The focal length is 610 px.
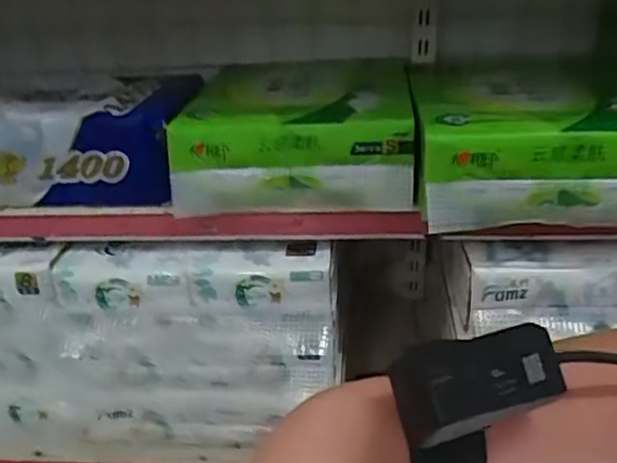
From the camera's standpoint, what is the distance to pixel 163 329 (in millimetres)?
704

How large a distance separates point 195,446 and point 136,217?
314 millimetres

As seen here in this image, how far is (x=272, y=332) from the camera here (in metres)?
0.700

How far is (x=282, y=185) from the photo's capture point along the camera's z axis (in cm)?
66.9

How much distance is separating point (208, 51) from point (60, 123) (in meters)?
0.547

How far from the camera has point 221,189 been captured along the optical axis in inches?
26.61

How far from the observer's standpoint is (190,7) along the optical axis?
1.092m

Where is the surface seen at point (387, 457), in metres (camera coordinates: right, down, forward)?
(0.033, 0.093, 0.253)

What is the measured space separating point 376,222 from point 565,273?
20.7 cm

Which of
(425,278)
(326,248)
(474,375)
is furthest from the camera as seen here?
(425,278)

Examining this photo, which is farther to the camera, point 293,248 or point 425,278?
point 425,278

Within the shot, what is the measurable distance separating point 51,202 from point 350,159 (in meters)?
0.361

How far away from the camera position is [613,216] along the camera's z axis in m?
0.614

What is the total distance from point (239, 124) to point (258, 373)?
11.75 inches

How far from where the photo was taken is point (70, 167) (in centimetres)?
71.0

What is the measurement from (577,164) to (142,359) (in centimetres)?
53.0

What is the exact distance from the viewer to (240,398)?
2.524 feet

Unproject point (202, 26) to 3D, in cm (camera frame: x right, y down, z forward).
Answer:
(-19.2, -37.4, 111.6)

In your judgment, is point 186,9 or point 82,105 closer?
point 82,105

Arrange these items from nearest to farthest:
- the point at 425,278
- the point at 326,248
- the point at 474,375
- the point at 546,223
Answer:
1. the point at 474,375
2. the point at 546,223
3. the point at 326,248
4. the point at 425,278

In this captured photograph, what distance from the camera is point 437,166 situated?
60.3 centimetres

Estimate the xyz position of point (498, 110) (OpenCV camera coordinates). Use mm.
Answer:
(208, -134, 674)

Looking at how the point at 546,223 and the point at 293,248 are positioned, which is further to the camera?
the point at 293,248
